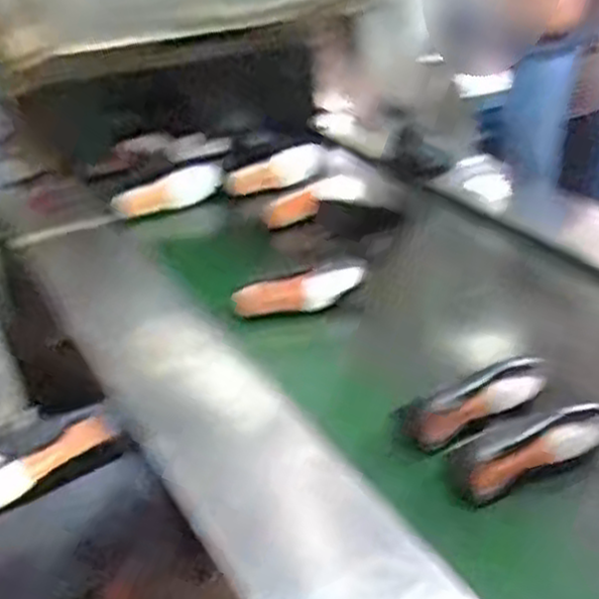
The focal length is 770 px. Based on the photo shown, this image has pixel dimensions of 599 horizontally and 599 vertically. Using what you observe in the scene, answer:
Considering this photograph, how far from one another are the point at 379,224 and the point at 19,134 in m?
1.246

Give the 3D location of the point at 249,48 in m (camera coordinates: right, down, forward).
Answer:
(-0.119, -0.718, 2.583)

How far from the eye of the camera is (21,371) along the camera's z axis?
2.472 meters

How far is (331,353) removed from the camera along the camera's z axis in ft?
5.413

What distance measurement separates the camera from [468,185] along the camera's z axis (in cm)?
239.7

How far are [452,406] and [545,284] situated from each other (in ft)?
1.714

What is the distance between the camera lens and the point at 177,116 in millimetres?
2689

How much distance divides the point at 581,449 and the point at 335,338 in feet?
2.227

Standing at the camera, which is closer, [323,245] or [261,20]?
[323,245]

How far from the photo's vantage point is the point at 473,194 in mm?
2399

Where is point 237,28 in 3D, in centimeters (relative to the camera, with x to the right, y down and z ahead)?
(-14.6, -74.0, 248.0)

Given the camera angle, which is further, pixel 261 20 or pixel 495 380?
pixel 261 20

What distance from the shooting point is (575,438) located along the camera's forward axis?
105.3 centimetres

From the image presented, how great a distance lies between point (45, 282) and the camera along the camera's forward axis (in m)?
2.052

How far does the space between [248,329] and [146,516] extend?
1.492 feet

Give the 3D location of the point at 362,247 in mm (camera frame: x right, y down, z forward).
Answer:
(160, -112, 1890)

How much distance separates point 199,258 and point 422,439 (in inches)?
39.83

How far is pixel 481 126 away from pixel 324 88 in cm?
54.0

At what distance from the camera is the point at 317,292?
163.3 centimetres

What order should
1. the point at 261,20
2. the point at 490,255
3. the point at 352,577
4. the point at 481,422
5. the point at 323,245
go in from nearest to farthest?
1. the point at 352,577
2. the point at 481,422
3. the point at 490,255
4. the point at 323,245
5. the point at 261,20

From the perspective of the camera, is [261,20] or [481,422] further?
[261,20]

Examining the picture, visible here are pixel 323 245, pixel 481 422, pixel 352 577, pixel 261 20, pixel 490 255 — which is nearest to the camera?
pixel 352 577

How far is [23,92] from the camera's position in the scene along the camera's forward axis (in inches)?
99.93
